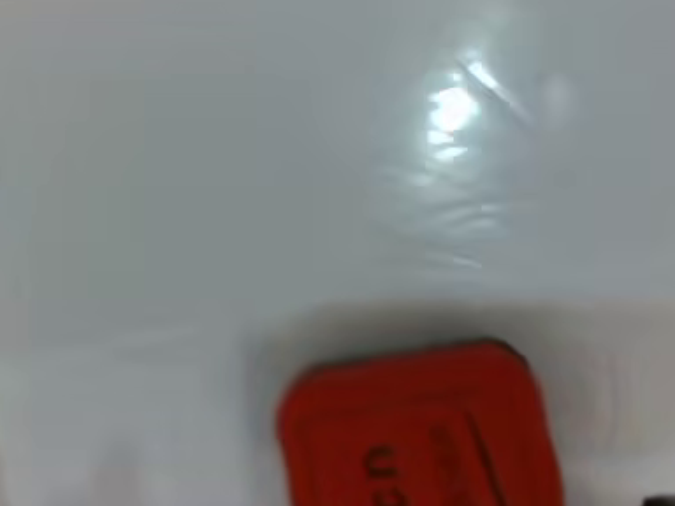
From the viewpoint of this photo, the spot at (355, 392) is 21.6 centimetres away.
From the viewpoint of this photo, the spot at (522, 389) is 21.4 centimetres away.
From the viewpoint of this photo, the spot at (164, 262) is 22.6 centimetres away.
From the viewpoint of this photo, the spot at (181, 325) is 22.8 centimetres away.
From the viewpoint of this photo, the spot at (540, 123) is 22.2 centimetres away.
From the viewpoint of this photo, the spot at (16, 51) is 22.0 centimetres away.
